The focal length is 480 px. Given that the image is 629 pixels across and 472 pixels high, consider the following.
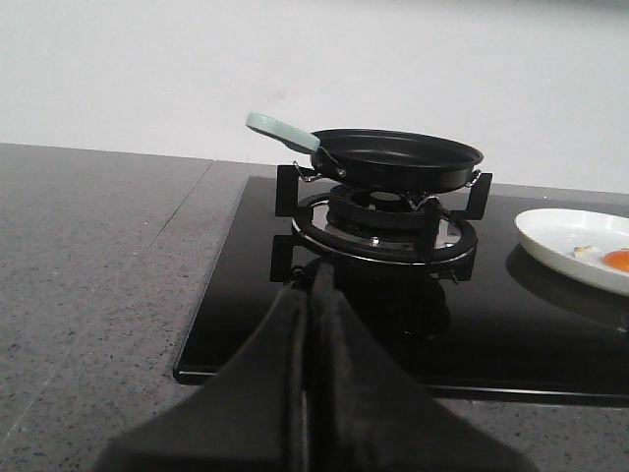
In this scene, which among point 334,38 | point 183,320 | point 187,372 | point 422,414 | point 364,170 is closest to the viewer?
point 422,414

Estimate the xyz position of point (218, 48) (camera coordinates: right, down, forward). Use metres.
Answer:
(-0.133, -0.227, 0.665)

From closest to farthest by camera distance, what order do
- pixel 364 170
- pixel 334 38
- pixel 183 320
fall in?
pixel 183 320
pixel 364 170
pixel 334 38

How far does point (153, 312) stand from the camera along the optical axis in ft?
1.01

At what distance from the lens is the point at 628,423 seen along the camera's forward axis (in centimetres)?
24.6

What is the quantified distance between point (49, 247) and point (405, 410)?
0.39 m

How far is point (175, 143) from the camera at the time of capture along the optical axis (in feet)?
2.32

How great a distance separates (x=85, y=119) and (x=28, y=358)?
515 mm

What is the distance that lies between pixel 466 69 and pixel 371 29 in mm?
147

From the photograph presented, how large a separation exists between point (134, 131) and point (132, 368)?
0.52 metres

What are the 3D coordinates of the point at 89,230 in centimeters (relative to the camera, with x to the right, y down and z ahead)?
(-19.8, 1.4, 42.6)

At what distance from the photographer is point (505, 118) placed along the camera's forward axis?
28.21 inches

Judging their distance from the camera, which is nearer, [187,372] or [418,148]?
[187,372]

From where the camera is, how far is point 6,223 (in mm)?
424

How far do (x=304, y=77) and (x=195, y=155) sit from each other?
7.75 inches

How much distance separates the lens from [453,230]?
1.558ft

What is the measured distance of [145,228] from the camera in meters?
0.44

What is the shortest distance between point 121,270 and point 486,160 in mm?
567

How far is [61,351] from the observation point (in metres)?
0.26

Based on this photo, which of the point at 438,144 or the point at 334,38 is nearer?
the point at 438,144

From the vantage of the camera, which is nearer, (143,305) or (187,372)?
(187,372)

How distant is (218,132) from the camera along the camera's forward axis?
27.70 inches

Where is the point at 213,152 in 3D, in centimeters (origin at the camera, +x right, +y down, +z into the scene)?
(-15.0, -9.1, 71.4)
